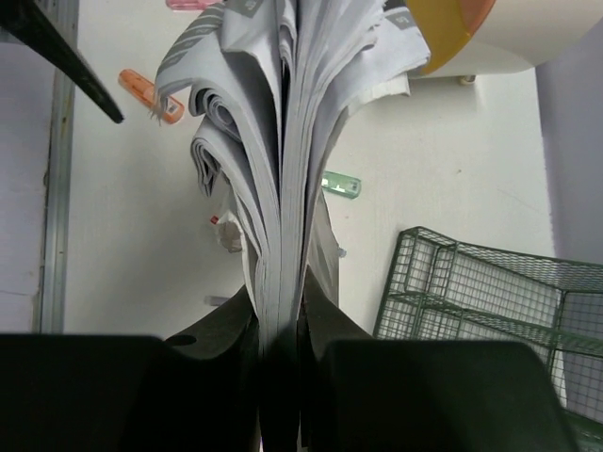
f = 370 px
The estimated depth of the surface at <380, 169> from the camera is 530 millimeters.
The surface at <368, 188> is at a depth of 523 millimeters.
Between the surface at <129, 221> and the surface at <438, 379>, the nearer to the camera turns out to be the surface at <438, 379>.
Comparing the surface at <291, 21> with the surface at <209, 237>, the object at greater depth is the surface at <209, 237>.
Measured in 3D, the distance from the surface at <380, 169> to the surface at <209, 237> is 257 millimeters.
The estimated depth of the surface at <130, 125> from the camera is 449 millimeters.
